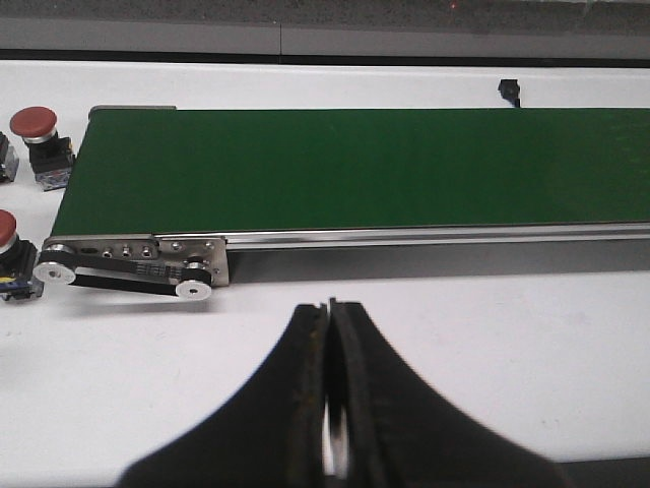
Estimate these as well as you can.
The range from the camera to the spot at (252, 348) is 397 millimeters.
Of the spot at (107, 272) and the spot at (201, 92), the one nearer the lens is the spot at (107, 272).
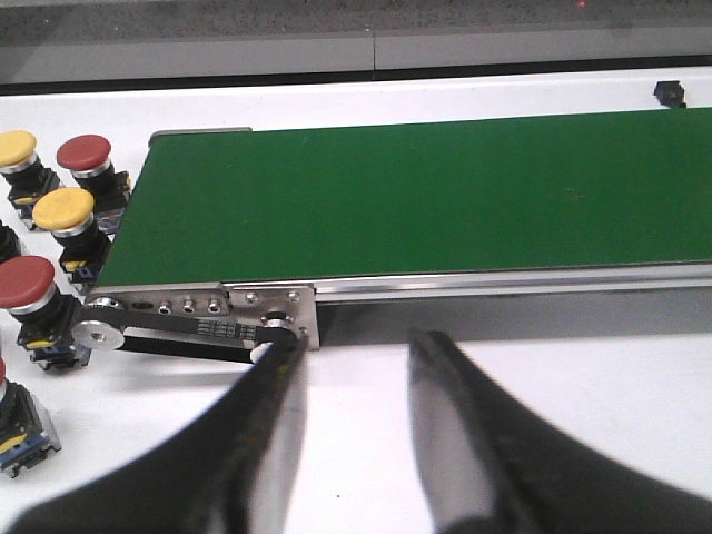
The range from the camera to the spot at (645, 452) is 311 millimeters.
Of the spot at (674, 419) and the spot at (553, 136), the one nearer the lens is the spot at (674, 419).
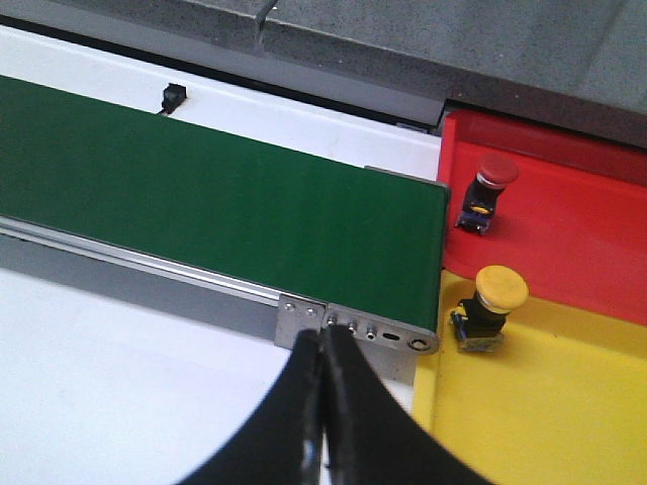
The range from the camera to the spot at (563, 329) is 424 millimeters.
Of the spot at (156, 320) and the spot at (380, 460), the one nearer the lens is the spot at (380, 460).
